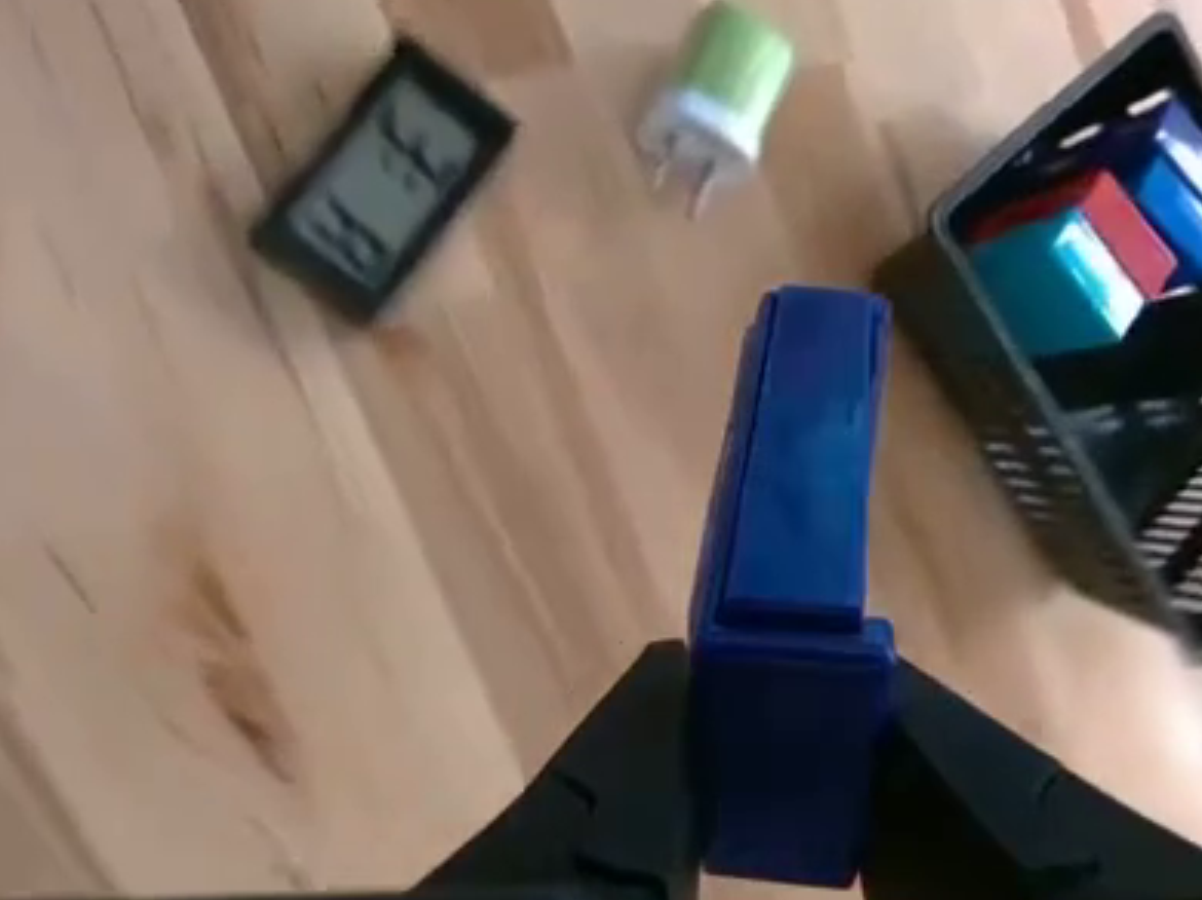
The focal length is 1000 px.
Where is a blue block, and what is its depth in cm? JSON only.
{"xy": [790, 651], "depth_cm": 8.4}
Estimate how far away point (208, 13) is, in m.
0.229
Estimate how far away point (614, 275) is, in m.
0.272
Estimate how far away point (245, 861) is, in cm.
22.9
